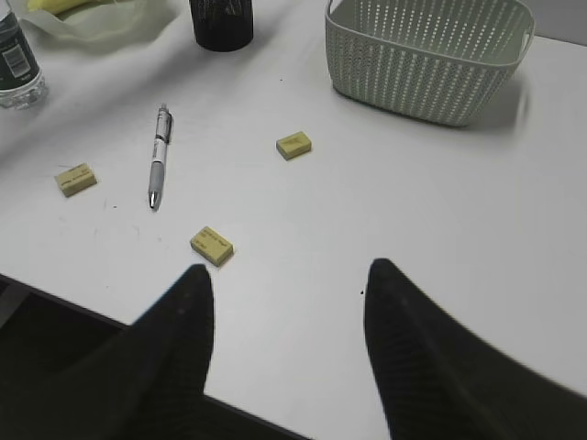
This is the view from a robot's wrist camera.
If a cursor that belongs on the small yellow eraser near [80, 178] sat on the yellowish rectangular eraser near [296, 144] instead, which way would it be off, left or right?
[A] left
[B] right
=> B
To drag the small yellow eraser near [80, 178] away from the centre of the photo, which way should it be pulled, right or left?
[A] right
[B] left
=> B
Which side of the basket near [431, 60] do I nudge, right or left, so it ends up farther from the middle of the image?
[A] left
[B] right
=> A
